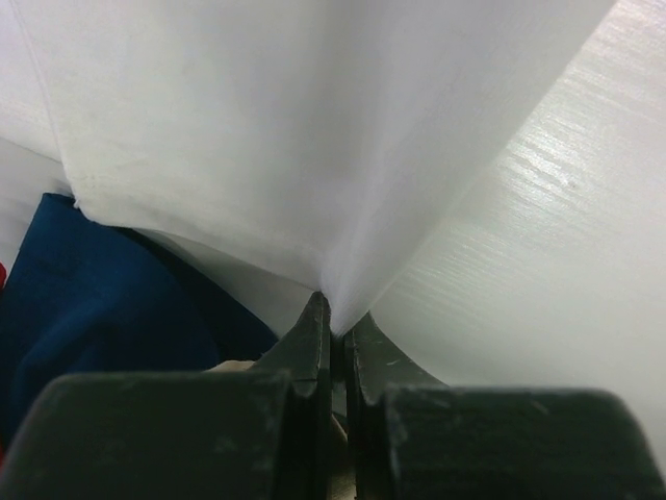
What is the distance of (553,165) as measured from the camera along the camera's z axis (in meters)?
0.104

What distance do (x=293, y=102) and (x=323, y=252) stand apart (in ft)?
0.184

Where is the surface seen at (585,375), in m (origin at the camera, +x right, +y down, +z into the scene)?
(0.096, 0.048, 0.156)

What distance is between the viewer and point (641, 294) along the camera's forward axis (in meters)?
0.124

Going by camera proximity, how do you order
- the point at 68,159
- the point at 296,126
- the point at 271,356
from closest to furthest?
the point at 271,356
the point at 296,126
the point at 68,159

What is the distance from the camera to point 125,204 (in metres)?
0.151

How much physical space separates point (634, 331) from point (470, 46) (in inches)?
4.29

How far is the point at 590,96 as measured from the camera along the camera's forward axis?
91 mm

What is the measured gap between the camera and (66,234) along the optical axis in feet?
0.527

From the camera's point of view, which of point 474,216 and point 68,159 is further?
point 68,159

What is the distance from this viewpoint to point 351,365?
0.084 metres

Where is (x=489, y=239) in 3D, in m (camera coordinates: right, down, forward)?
(0.047, -0.004, 0.125)

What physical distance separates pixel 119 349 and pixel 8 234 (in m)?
0.109

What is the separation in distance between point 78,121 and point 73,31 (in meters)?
0.029

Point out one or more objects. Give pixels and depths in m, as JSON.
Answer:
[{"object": "cloth", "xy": [312, 135], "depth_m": 0.121}]

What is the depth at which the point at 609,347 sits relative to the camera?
14.3 cm

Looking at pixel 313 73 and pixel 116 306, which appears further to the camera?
pixel 116 306

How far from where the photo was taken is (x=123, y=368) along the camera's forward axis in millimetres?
148
